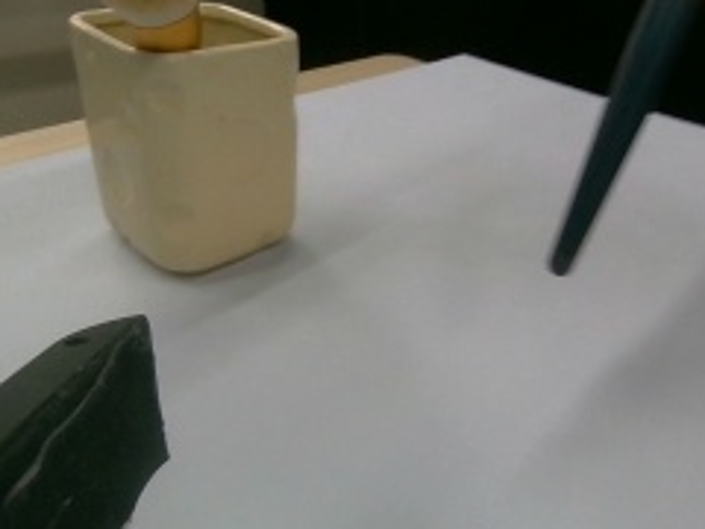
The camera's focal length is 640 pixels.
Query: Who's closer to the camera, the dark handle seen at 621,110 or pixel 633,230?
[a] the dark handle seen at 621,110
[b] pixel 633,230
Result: a
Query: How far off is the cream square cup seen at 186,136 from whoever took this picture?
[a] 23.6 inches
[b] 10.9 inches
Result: b
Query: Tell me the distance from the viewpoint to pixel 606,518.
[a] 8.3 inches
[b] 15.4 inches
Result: a
